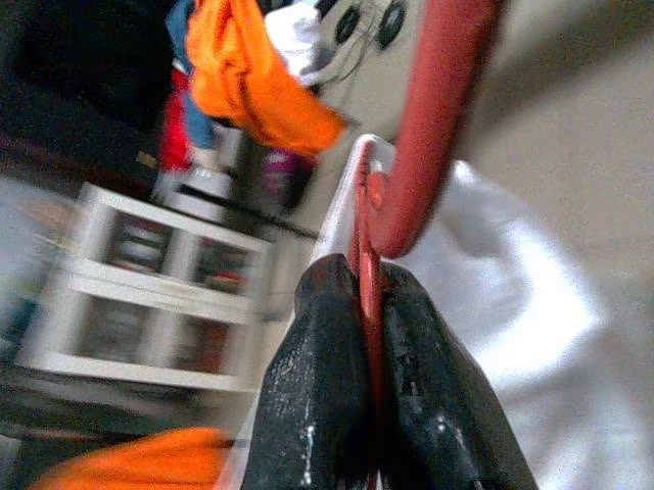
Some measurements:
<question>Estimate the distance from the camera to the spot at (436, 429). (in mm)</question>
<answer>55</answer>
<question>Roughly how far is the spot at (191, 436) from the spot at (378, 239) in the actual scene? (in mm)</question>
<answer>917</answer>
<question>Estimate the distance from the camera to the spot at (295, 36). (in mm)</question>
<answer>635</answer>
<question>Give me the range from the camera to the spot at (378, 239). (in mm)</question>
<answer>65</answer>
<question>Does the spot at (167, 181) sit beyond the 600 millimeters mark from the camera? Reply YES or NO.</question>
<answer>YES.</answer>
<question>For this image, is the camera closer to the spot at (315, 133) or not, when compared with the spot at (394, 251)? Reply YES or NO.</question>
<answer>NO.</answer>
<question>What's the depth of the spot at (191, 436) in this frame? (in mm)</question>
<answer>839</answer>
